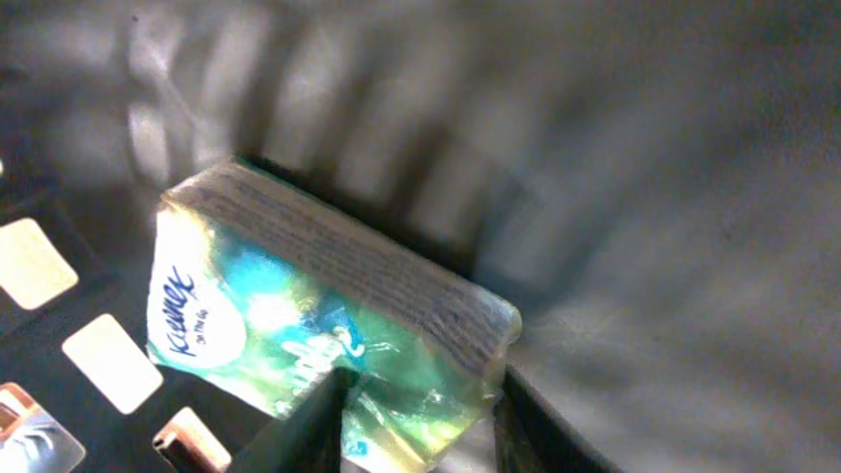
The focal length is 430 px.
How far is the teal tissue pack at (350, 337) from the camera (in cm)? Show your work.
Real size ~ 7.5 cm
Endpoints: (156, 239), (489, 407)
Size in the image = sqrt((489 - 156)**2 + (407 - 239)**2) = 373 px
Depth = focal length * real size / size in the image = 430 * 7.5 / 373 = 8.6 cm
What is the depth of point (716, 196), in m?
0.074
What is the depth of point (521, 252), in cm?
9.0
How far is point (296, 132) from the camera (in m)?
0.090
